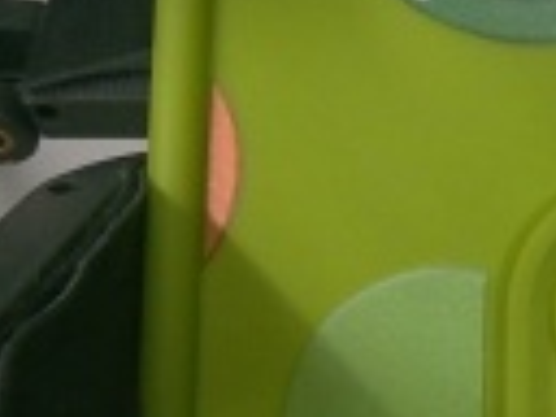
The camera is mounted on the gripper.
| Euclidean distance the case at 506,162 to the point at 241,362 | 2.9 cm |
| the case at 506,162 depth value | 8.1 cm |
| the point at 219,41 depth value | 8.6 cm |
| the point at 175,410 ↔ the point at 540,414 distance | 3.2 cm |
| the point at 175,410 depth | 8.6 cm |
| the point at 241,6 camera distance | 8.6 cm |
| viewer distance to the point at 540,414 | 7.9 cm |
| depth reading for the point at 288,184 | 8.5 cm |
